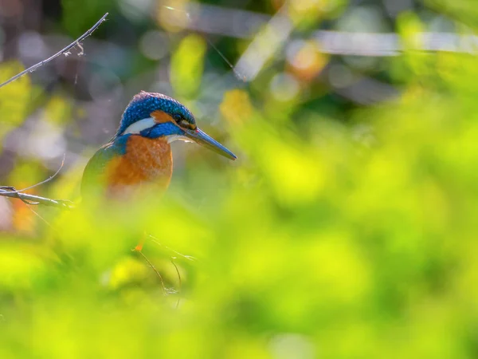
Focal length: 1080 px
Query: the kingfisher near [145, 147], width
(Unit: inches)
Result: 2.2 in.
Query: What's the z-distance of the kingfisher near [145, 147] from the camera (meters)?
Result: 0.725 m.
